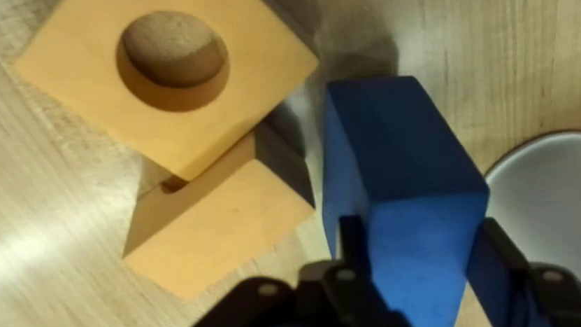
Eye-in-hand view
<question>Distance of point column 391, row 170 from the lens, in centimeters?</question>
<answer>16.2</answer>
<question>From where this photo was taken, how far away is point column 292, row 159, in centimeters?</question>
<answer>22.9</answer>
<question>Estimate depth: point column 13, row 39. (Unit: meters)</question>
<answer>0.200</answer>
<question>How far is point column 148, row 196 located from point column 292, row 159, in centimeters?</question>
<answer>7.0</answer>
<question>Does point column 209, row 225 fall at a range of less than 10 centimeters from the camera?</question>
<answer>No</answer>
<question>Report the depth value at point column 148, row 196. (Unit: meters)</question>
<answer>0.243</answer>
